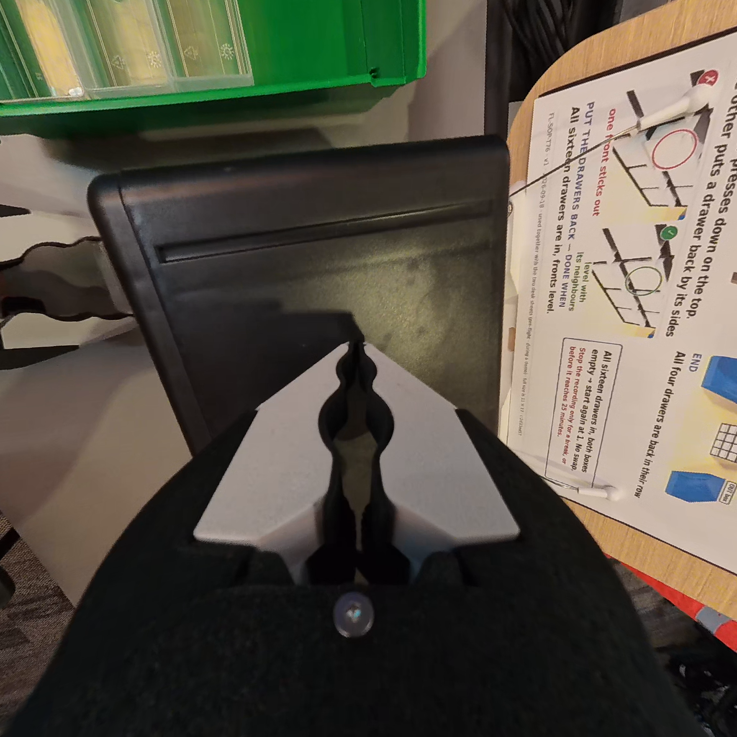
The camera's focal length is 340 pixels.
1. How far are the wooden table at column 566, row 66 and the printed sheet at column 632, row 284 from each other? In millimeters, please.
Measured in 3D, the distance from the wooden table at column 566, row 66 to the printed sheet at column 632, row 284 is 127 mm.
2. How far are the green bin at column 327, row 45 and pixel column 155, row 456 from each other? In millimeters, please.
Measured in 3D, the distance from the green bin at column 327, row 45 to pixel column 155, row 456 is 431 mm.
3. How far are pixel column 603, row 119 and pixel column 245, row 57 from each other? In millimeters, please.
Measured in 3D, the distance from pixel column 603, row 119 to pixel column 245, row 57 is 254 mm.
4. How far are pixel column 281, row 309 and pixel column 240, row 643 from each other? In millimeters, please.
Measured in 3D, the distance from pixel column 281, row 309 to pixel column 240, row 643 is 116 mm.
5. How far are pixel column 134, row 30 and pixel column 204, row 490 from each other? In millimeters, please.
Measured in 3D, the distance from pixel column 134, row 30 to pixel column 204, row 490 is 360 mm.
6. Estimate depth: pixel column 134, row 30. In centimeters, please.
Relative to the camera, pixel column 134, row 30 sits at a depth of 25.6 cm.
